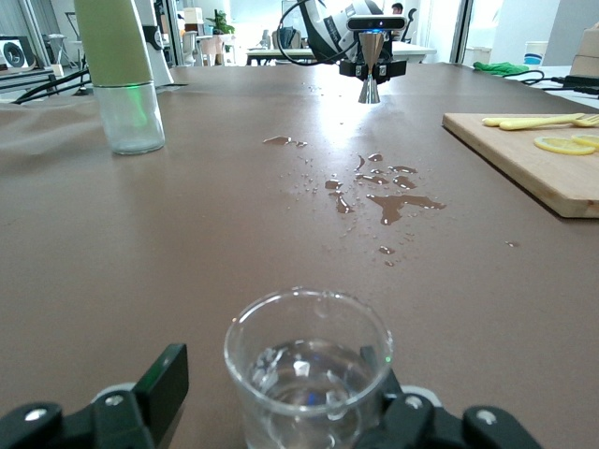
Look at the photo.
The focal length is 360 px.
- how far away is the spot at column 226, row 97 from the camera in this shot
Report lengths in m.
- About 0.834m.
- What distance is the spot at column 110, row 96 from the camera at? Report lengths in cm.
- 43.2cm, roughly.
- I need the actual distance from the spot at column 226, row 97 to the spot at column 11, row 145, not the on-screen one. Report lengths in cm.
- ~44.1cm
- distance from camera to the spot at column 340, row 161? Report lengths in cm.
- I'd say 42.9cm.
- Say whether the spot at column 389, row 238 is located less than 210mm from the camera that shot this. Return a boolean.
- False
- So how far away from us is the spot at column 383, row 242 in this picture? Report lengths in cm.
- Estimated at 26.6cm.
